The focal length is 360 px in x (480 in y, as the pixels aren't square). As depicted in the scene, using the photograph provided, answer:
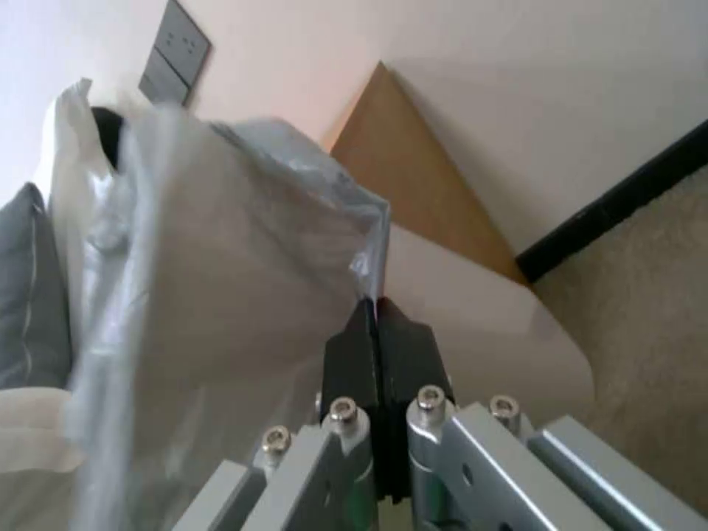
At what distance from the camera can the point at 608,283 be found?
0.607 meters

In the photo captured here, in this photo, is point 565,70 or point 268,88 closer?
point 565,70

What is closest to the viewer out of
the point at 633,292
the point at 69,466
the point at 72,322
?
the point at 69,466

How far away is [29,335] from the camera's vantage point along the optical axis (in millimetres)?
600

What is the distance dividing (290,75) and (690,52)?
62.9 centimetres

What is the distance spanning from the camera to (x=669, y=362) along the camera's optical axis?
471 mm

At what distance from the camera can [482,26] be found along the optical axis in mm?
564

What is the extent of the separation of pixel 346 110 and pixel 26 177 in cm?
88.9

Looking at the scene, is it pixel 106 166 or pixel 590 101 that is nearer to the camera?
pixel 590 101

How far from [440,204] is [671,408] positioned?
0.349 meters

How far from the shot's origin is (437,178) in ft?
1.920

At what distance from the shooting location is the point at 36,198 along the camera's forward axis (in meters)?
0.669

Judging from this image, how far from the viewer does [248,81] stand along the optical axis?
2.283 ft

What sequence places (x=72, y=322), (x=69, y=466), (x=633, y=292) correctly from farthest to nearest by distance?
(x=72, y=322) > (x=633, y=292) > (x=69, y=466)

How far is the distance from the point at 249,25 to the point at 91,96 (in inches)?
16.61

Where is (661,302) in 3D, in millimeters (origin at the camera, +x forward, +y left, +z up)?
(516, -444, -37)

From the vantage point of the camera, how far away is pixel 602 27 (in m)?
0.530

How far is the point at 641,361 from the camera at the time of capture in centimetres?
49.6

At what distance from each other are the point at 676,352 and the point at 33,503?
784mm

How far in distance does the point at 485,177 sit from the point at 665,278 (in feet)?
0.972

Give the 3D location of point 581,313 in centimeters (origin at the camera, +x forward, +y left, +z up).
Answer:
(61.8, -39.2, -5.8)

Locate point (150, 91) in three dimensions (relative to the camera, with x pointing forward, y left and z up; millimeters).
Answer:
(750, 428, 278)

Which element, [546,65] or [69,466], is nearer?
[69,466]
